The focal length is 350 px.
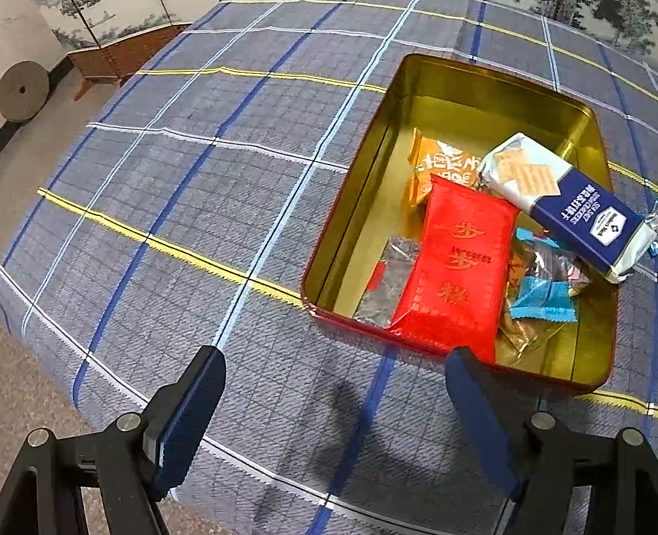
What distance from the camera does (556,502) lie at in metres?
0.045

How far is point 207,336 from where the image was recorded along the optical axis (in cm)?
21.9

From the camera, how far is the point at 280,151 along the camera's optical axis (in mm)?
279

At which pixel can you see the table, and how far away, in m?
[224, 191], 0.266 m

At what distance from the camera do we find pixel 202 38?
1.325ft

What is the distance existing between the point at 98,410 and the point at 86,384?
2.4 centimetres

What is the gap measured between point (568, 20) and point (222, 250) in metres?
1.073

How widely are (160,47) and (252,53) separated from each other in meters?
1.370

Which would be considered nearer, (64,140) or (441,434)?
(441,434)

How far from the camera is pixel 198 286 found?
0.234 m

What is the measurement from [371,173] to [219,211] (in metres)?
0.120

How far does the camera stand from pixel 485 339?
159 mm

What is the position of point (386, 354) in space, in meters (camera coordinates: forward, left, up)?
(0.201, -0.034, -0.052)

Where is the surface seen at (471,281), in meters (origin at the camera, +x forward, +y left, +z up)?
(0.169, -0.074, -0.008)

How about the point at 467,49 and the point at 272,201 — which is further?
the point at 467,49

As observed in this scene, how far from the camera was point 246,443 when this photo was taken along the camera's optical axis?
0.609ft

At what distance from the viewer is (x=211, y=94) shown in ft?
1.084
